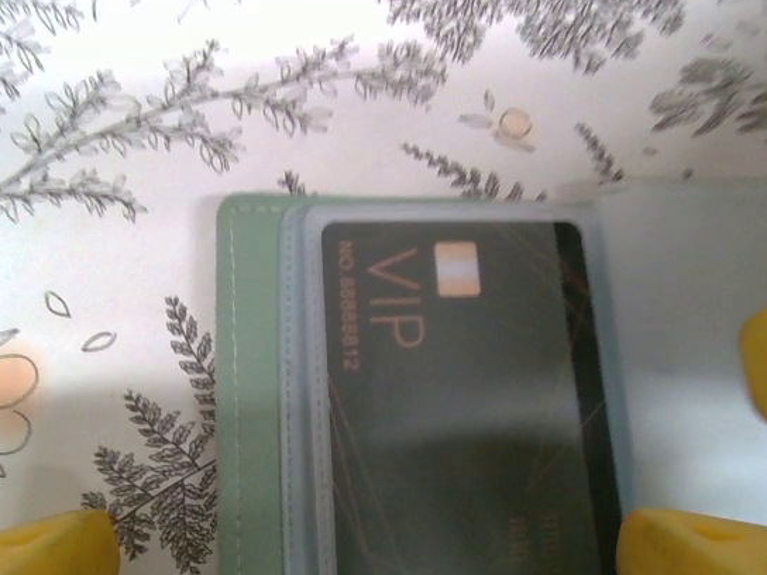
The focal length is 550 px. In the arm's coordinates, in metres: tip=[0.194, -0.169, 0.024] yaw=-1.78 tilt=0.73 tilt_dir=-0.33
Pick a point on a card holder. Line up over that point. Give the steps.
Card holder: pixel (253, 457)
Where the gripper would land: (385, 529)
Offset right in the image ~ -0.024 m
Offset up in the image ~ 0.012 m
Image right, in the arm's axes = (cos(yaw), sin(yaw)) = (cos(-1.78), sin(-1.78)) = (-0.208, -0.978)
Image up, in the arm's axes = (-sin(yaw), cos(yaw)) = (0.978, -0.208)
Move = offset right * image right + offset up * image up = -0.024 * (-0.208, -0.978) + 0.012 * (0.978, -0.208) = (0.017, 0.021) m
New position = tip + move = (0.194, -0.169) + (0.017, 0.021) = (0.211, -0.148) m
Length of the move = sqrt(0.017**2 + 0.021**2) = 0.027 m
Lined up before the move (within 0.02 m)? 0.027 >= 0.02, so no
